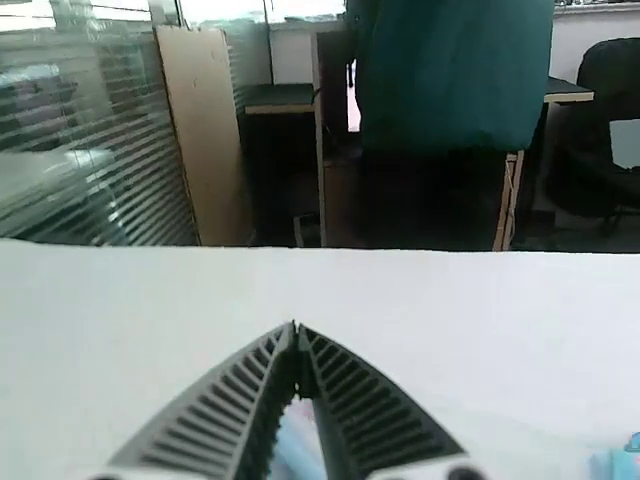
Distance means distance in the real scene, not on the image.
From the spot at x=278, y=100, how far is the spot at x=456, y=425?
Approximately 158.7cm
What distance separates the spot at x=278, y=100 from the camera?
Approximately 169.9cm
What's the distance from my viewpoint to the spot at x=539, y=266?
Approximately 41.9cm
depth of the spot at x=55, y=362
Approximately 35.7cm
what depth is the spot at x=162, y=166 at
Approximately 102.3cm
